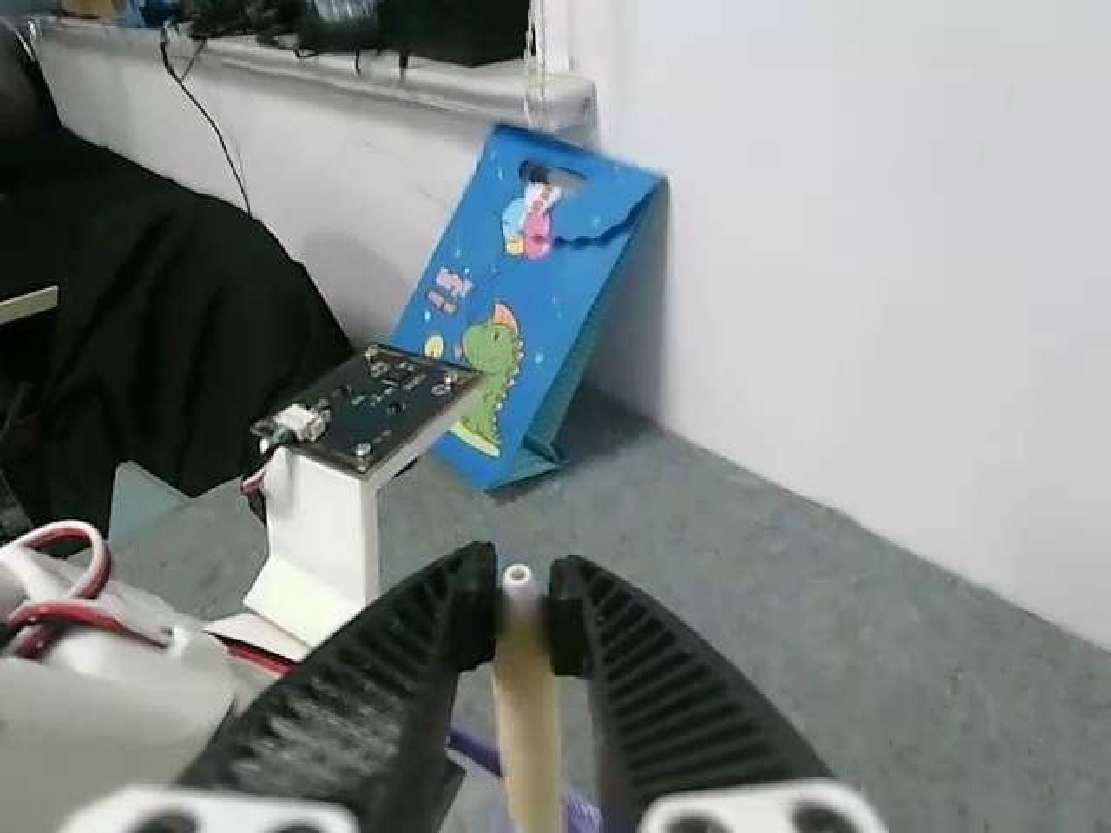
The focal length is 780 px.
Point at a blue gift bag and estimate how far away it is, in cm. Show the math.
Pixel: (521, 313)
Opposite edges: (451, 462), (573, 143)
Apparent size = √((573 − 451)² + (462 − 143)²) = 342 px
Physical size ≈ 27.7 cm
Depth = focal length × physical size / apparent size = 780 × 27.7 / 342 = 63.2 cm
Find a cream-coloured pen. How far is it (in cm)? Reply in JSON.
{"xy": [525, 714], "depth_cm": 13.4}
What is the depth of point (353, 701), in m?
0.09
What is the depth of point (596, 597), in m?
0.12
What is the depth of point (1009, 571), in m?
0.49
